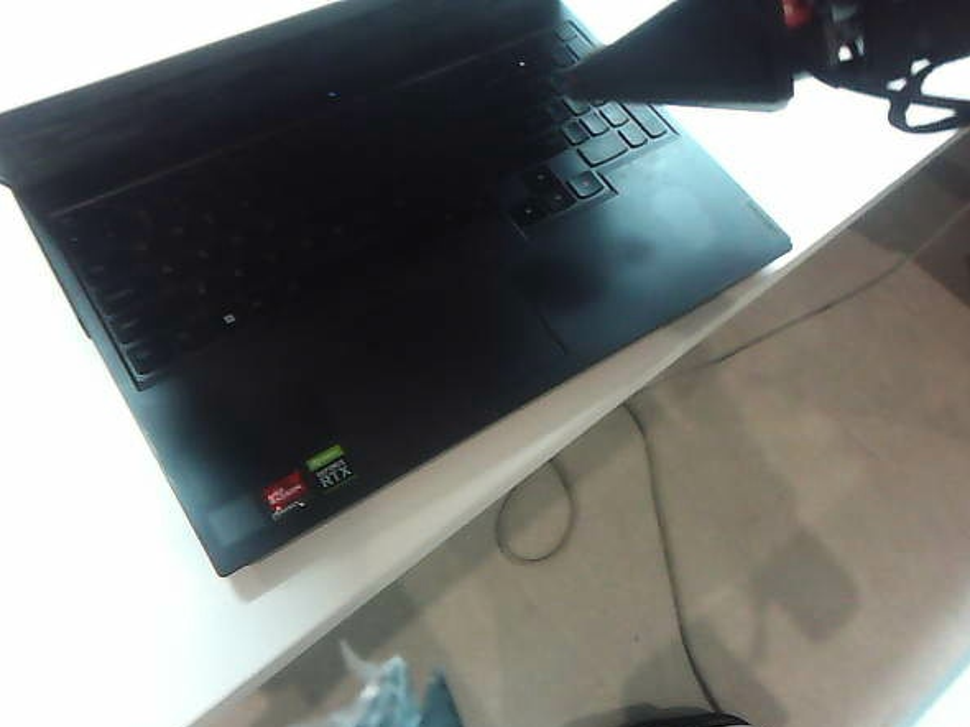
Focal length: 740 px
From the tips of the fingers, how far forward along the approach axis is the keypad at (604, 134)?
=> 41.5 cm
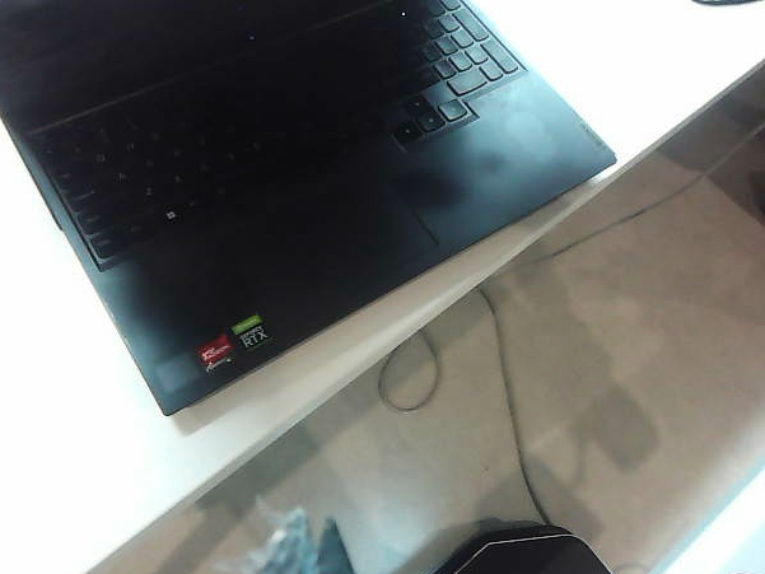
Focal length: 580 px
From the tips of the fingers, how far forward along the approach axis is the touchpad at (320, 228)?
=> 28.7 cm
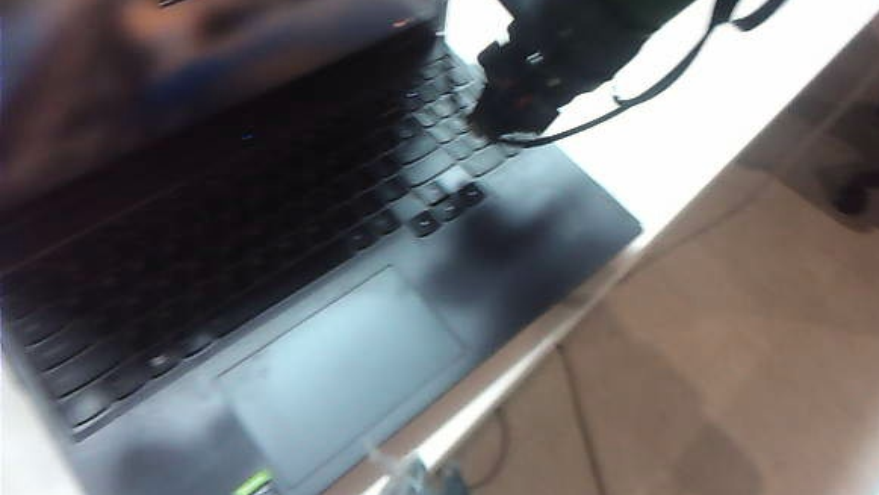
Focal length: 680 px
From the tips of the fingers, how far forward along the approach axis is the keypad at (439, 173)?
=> 37.4 cm
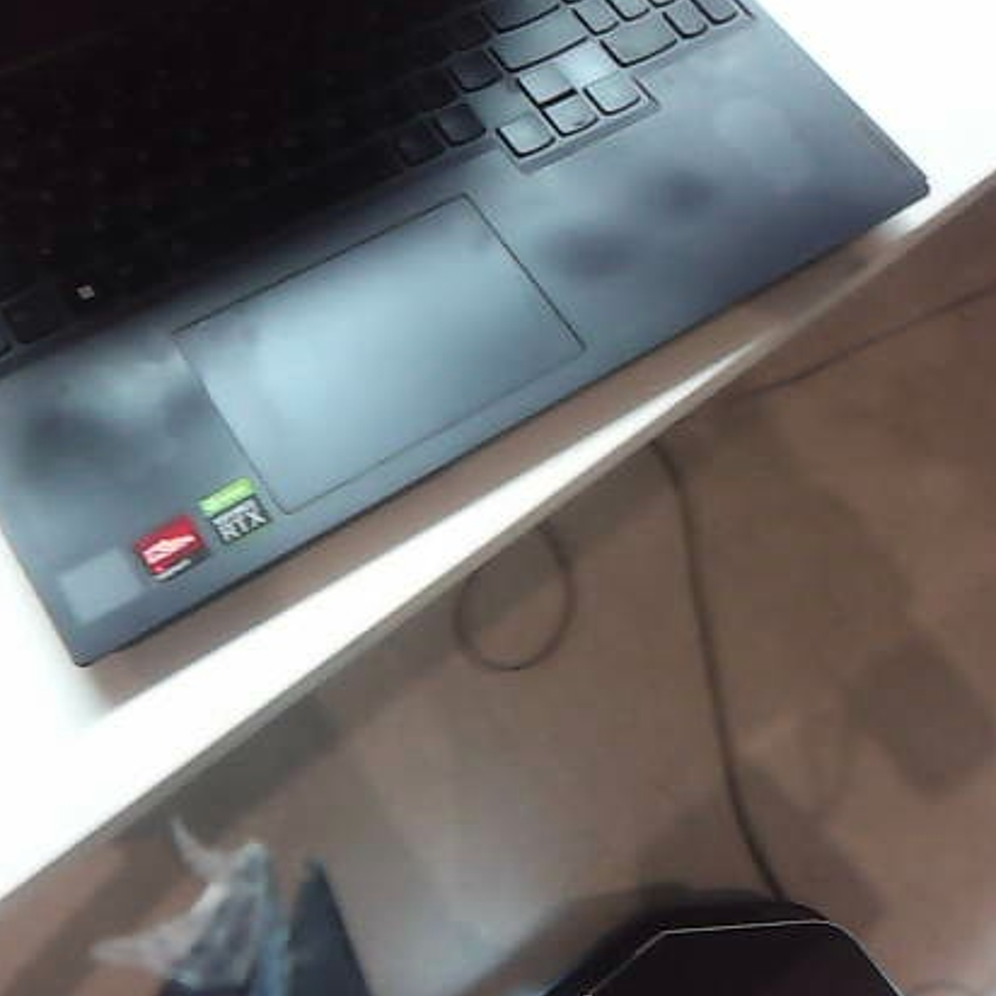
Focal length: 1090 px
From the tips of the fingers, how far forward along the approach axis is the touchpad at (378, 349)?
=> 27.9 cm
